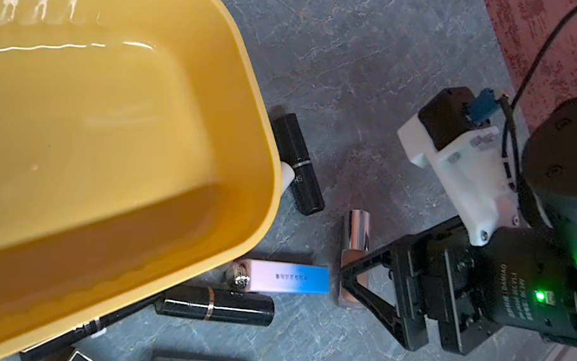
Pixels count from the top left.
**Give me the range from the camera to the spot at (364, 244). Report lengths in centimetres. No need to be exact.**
35 centimetres

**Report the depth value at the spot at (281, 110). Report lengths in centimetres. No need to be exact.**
36 centimetres

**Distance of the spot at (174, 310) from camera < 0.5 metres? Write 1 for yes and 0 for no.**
1

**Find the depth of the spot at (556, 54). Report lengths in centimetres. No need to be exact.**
63 centimetres

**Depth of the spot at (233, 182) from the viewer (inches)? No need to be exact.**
11 inches

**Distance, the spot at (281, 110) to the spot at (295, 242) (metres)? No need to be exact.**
0.10 metres

